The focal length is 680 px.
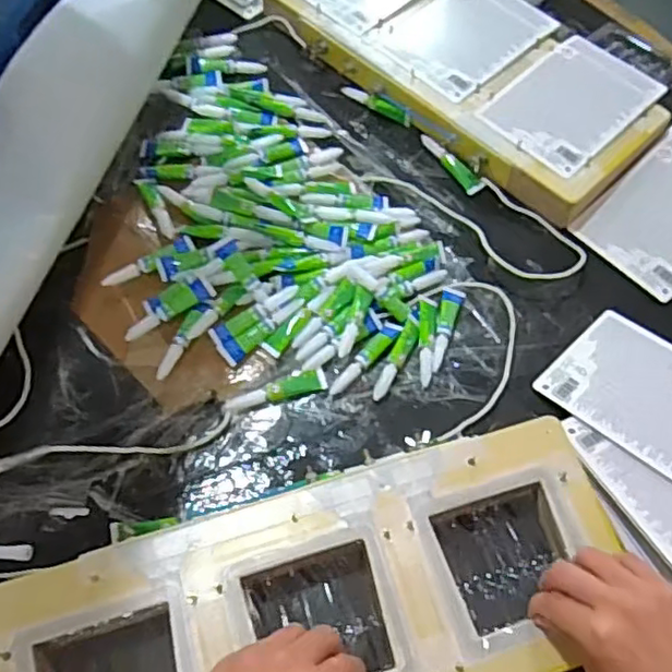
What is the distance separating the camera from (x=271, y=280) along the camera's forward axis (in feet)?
1.924

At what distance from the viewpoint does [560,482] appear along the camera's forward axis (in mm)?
478

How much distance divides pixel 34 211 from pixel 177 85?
24.8 centimetres

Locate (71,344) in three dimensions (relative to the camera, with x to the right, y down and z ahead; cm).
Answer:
(-22.0, 0.8, 58.5)

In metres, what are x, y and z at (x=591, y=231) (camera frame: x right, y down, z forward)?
(0.241, -0.098, 0.632)

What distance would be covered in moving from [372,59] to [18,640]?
59.5 cm

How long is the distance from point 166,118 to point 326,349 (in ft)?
1.044

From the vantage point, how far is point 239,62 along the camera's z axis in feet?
2.451

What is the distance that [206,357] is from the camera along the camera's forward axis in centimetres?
56.3

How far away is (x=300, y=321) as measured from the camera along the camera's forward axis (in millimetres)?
575

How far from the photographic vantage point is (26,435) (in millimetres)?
541

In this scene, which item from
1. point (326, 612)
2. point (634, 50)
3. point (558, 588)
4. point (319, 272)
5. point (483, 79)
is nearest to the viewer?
point (558, 588)

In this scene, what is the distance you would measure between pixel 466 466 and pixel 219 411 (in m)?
0.202

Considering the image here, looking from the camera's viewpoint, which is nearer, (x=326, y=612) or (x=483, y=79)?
(x=326, y=612)

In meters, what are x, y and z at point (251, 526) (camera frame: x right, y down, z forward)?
(-0.058, 0.132, 0.467)

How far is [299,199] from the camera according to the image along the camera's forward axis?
63.0cm

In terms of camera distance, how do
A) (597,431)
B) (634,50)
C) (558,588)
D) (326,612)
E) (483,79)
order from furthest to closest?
(634,50)
(483,79)
(597,431)
(326,612)
(558,588)

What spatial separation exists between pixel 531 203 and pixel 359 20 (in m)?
0.276

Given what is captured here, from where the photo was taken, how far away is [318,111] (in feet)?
2.326

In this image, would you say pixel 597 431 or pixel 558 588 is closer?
pixel 558 588

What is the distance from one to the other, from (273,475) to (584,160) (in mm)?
402

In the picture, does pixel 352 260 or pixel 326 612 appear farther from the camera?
pixel 352 260

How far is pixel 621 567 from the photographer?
15.79 inches
